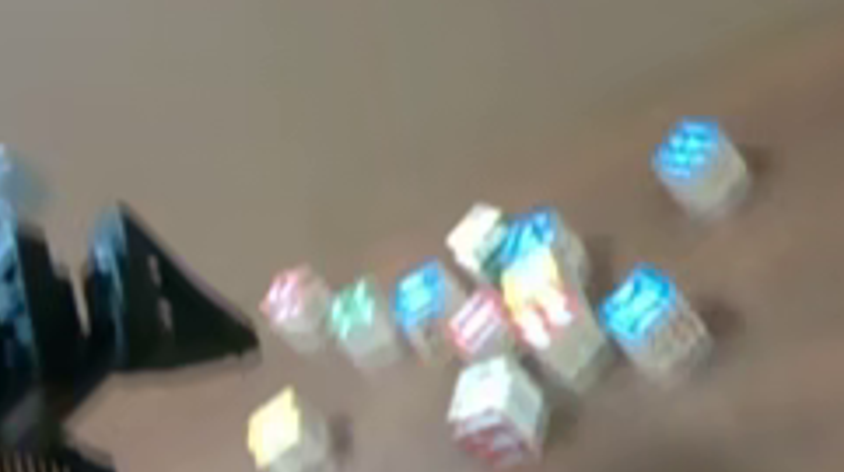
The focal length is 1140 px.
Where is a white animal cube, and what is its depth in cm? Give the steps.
Location: (653, 319)
Opposite edges: (622, 286), (691, 369)
Span in the image = √((691 − 622)² + (369 − 286)²) = 108 px
Physical span ≈ 4.7 cm
Distance = focal length × physical span ÷ span in the image = 1140 × 4.7 ÷ 108 = 49.6 cm
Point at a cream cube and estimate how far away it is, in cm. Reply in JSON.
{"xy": [292, 442], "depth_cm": 59.3}
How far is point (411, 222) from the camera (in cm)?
75.3
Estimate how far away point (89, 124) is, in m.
0.73
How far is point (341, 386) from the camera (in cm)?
66.3
